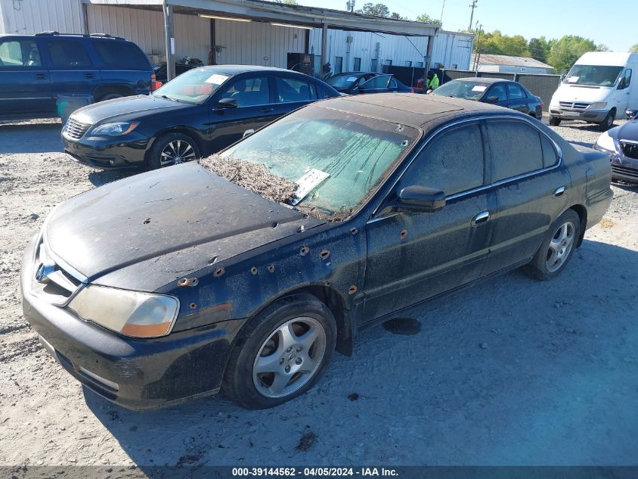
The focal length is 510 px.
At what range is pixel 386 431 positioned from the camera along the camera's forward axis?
285 cm

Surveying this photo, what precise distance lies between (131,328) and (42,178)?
5.66 m

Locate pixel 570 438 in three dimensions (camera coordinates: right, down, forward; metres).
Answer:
(1.43, 1.13, 2.89)

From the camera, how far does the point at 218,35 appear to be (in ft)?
71.2

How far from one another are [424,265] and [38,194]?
5.18 meters

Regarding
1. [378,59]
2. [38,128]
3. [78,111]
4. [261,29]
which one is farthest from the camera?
[378,59]

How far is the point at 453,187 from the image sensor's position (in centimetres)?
357

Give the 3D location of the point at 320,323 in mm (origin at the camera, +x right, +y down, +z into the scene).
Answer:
(11, 495, 2988)

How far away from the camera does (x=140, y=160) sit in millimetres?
6752

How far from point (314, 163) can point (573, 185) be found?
8.27ft

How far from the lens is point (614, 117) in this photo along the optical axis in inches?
647

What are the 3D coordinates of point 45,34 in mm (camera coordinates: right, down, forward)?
(-5659, -4242, 10496)

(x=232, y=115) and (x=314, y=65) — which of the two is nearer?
(x=232, y=115)

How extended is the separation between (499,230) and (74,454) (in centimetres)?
316

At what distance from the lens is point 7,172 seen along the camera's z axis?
23.8 ft

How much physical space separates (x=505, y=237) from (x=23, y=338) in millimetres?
3580

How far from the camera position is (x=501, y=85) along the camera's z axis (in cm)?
1258

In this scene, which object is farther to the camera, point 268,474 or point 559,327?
point 559,327

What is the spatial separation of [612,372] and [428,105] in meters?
2.36

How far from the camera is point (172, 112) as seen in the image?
695cm

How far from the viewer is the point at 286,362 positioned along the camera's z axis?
9.68ft

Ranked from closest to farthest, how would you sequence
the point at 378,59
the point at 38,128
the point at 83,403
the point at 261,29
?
the point at 83,403, the point at 38,128, the point at 261,29, the point at 378,59

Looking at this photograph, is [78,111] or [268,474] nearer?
[268,474]
